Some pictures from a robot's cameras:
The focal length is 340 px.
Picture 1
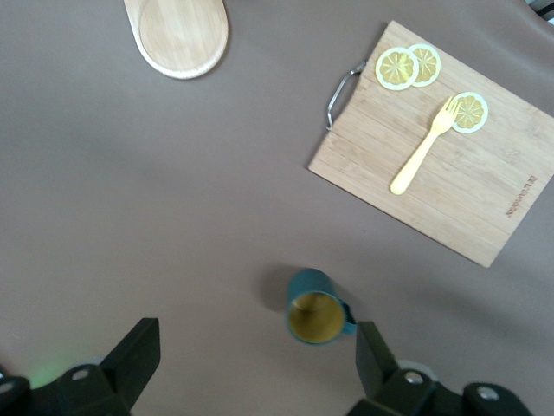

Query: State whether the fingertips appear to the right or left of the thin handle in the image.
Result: left
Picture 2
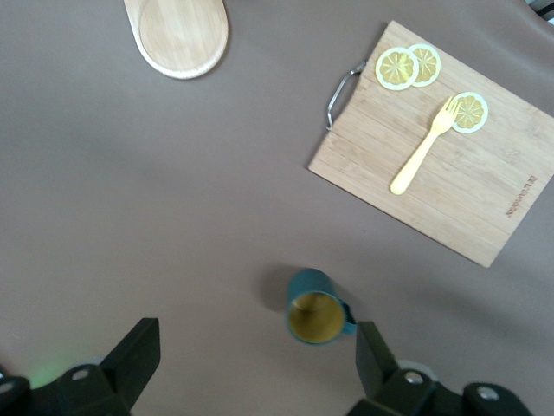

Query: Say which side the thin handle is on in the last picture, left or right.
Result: right
